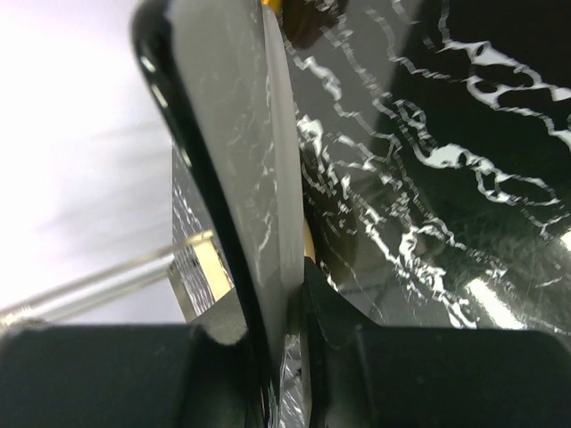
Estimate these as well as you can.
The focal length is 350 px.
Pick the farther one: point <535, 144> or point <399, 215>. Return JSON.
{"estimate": "point <399, 215>"}
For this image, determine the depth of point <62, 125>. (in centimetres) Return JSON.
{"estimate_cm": 57.8}
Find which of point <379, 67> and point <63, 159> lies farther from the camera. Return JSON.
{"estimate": "point <63, 159>"}
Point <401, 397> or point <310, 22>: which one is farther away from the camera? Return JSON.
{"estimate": "point <310, 22>"}
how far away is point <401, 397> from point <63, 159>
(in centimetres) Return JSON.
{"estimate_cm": 74.2}
